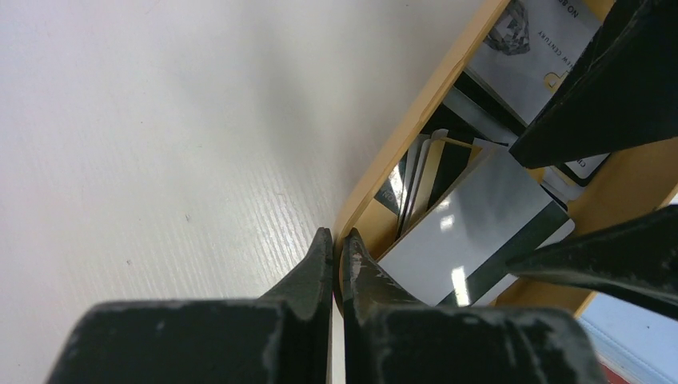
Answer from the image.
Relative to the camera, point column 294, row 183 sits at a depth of eighteen centimetres.
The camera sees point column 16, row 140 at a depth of nineteen centimetres.
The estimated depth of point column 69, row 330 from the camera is nineteen centimetres.
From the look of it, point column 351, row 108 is eighteen centimetres from the camera.
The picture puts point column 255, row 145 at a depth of eighteen centimetres.
